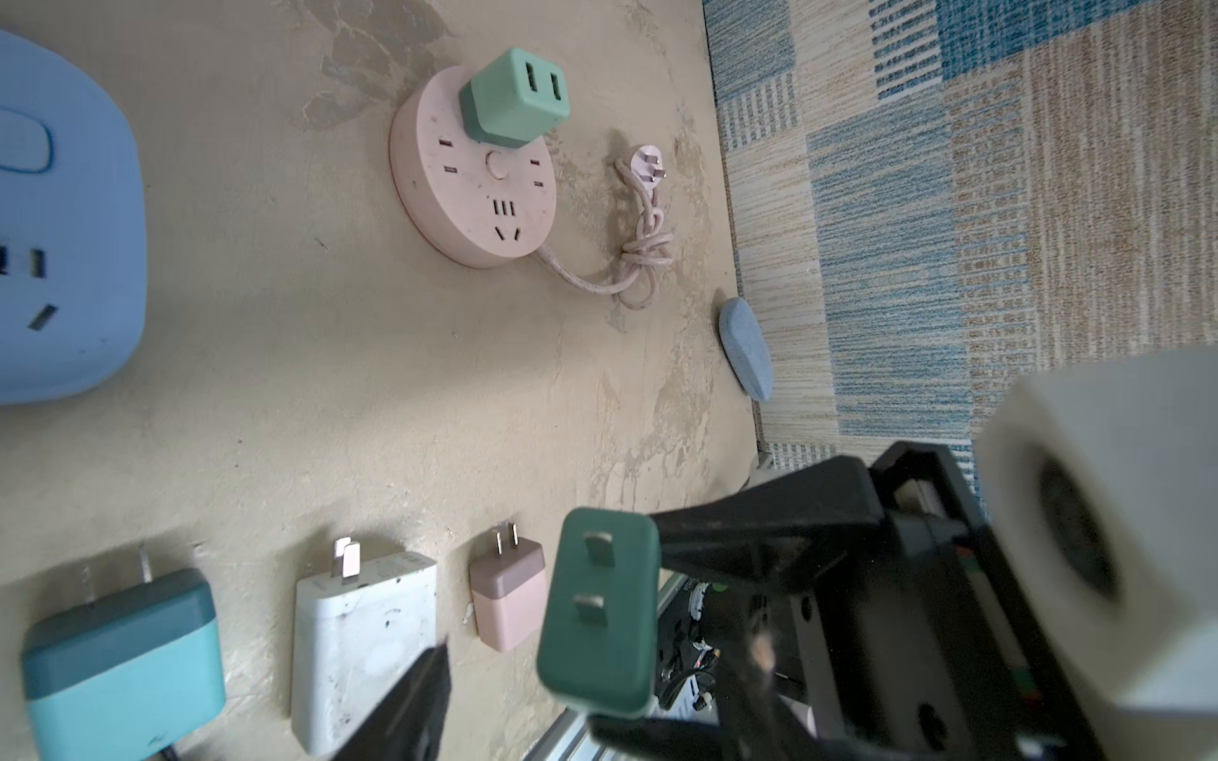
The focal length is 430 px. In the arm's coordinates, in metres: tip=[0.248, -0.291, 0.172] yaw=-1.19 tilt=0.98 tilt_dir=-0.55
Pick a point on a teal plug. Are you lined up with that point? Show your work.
Teal plug: pixel (120, 661)
Going straight down, the gripper lands at: (329, 499)
Error right in the picture ~ -0.066 m
Error up in the picture ~ -0.032 m
Picture right, in the arm's axes = (cos(yaw), sin(yaw)) = (cos(-1.19), sin(-1.19)) = (0.372, -0.928)
Picture up, in the arm's axes = (-sin(yaw), cos(yaw)) = (0.928, 0.372)
Move = error right * picture right + error up * picture up = -0.066 * (0.372, -0.928) + (-0.032) * (0.928, 0.372) = (-0.054, 0.049) m
New position = tip + move = (0.248, -0.291) + (-0.054, 0.049) = (0.194, -0.242) m
Distance to move = sqrt((-0.054)**2 + 0.049**2) = 0.073 m
Lined up (within 0.02 m)? 0.073 >= 0.02, so no
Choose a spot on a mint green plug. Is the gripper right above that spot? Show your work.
Mint green plug: pixel (514, 99)
Going straight down, the gripper lands at: (329, 499)
Error right in the picture ~ 0.062 m
Error up in the picture ~ 0.184 m
Picture right, in the arm's axes = (cos(yaw), sin(yaw)) = (cos(-1.19), sin(-1.19)) = (0.372, -0.928)
Picture up, in the arm's axes = (-sin(yaw), cos(yaw)) = (0.928, 0.372)
Move = error right * picture right + error up * picture up = 0.062 * (0.372, -0.928) + 0.184 * (0.928, 0.372) = (0.194, 0.011) m
New position = tip + move = (0.248, -0.291) + (0.194, 0.011) = (0.442, -0.280) m
Distance to move = sqrt(0.194**2 + 0.011**2) = 0.194 m
Lined up (within 0.02 m)? 0.194 >= 0.02, so no
